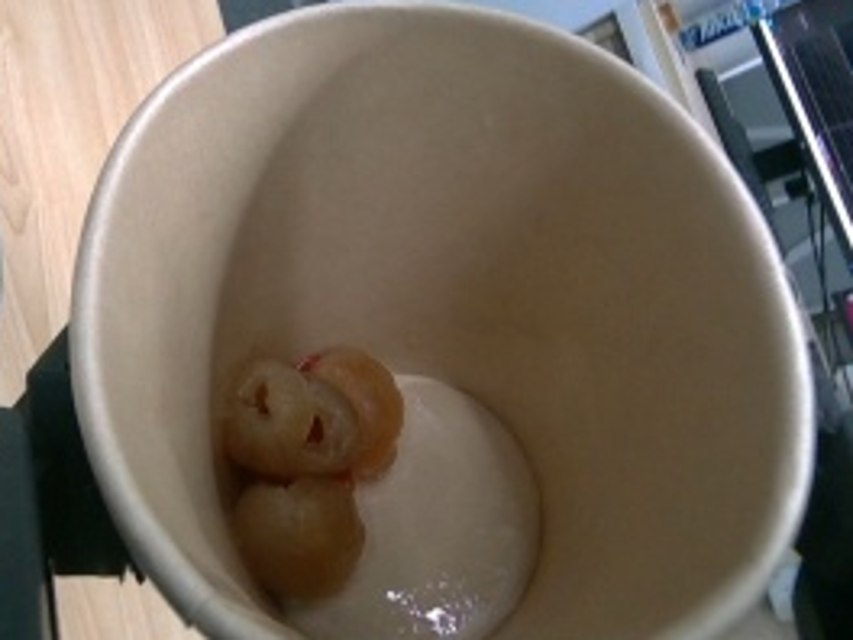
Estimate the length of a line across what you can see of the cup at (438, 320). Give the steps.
Real size ≈ 7.4 cm
Edge pixels: (72, 320), (799, 320)
Apparent size = 799 − 72 = 727 px
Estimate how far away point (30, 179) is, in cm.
35.2
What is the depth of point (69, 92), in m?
0.388
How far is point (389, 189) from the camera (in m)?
0.121
